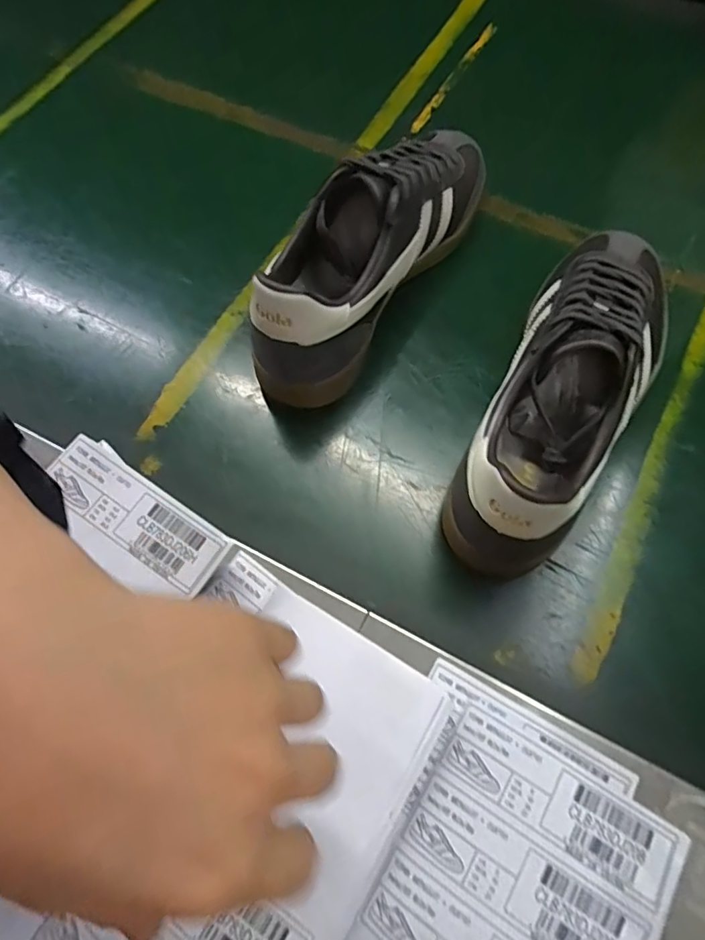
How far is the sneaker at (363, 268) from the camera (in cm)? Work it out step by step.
Edges: (459, 131), (265, 395)
True span parallel to the image plane ≈ 24.7 cm
Span in the image = √((459 − 265)² + (395 − 131)²) = 328 px
Focal length ≈ 530 px
Distance = focal length × true span / span in the image = 530 × 24.7 / 328 = 39.9 cm
